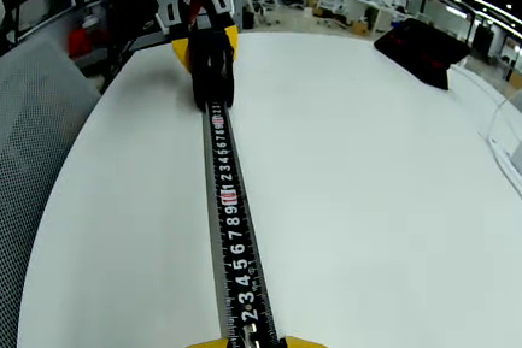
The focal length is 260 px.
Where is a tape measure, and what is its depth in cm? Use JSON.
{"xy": [246, 300], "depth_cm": 13.1}
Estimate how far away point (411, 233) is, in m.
0.17
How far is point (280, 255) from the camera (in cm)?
16.0
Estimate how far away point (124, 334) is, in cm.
12.5
